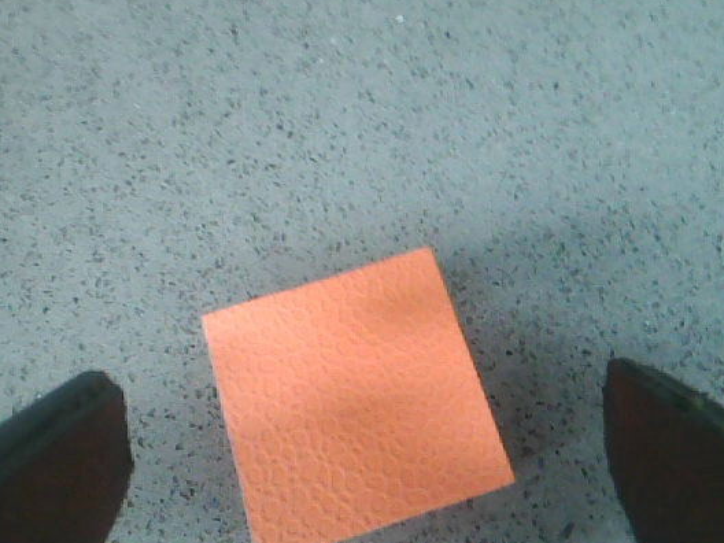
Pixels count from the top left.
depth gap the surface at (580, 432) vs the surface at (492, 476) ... 0.064m
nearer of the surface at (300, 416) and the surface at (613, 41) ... the surface at (300, 416)
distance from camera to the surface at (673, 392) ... 0.085m
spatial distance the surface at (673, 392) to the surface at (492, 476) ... 0.071m
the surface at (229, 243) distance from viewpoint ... 0.239m
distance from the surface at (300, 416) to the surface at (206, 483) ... 0.075m
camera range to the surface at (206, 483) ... 0.214m
